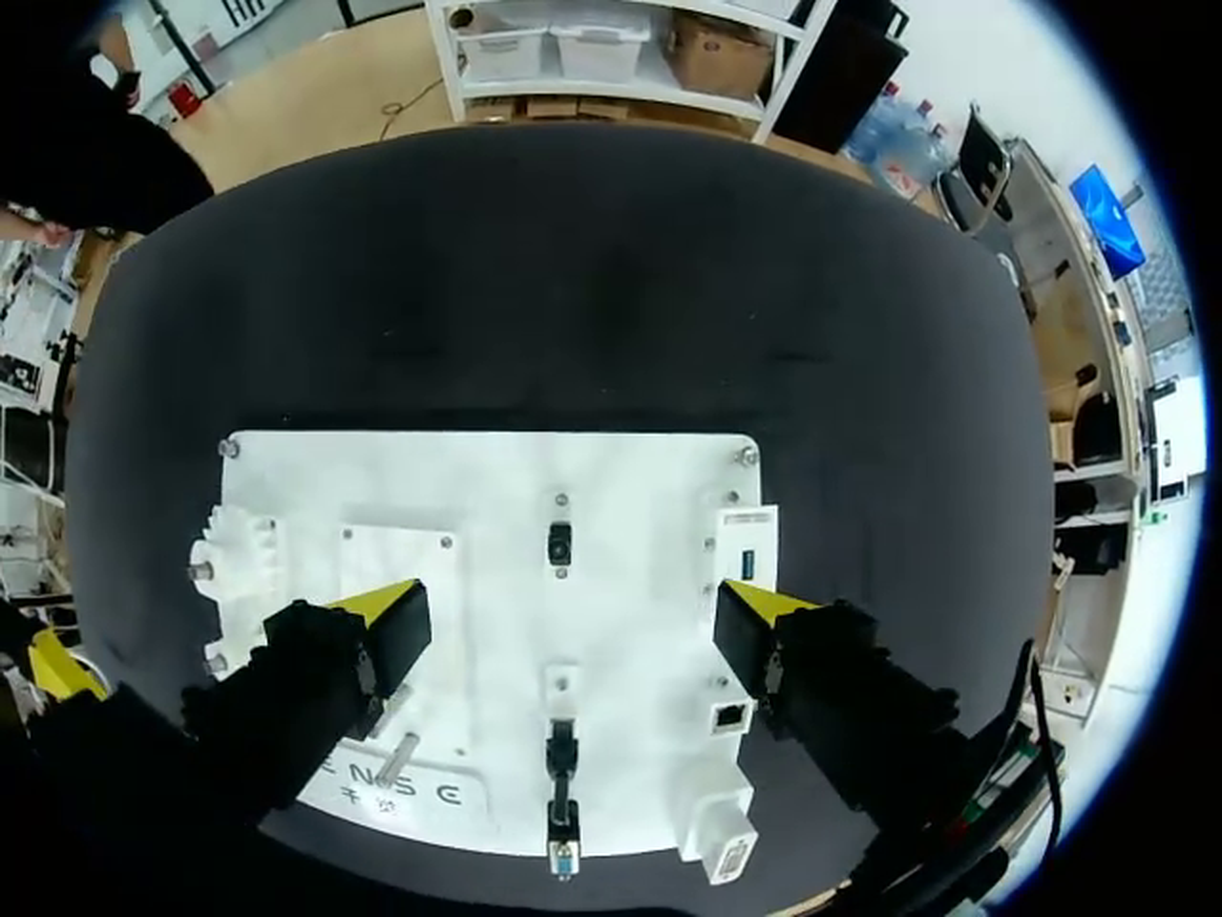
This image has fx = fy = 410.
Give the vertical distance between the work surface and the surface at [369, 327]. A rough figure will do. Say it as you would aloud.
Zero millimetres.
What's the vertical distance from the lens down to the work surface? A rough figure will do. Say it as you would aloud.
One hundred eighty millimetres.
